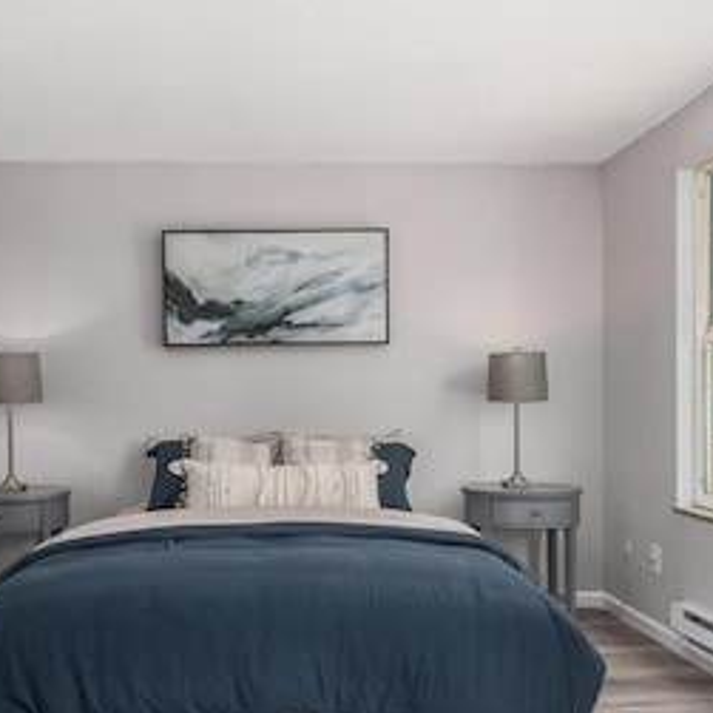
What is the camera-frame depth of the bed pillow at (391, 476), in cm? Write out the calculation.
Opposite edges: (395, 441), (390, 509)
Real span across the view: about 32.1 cm
Span in the image = sqrt((395 - 390)^2 + (509 - 441)^2) = 68 px
Focal length: about 950 px
Distance from the camera = focal length * real span / span in the image = 950 * 32.1 / 68 = 448.5 cm
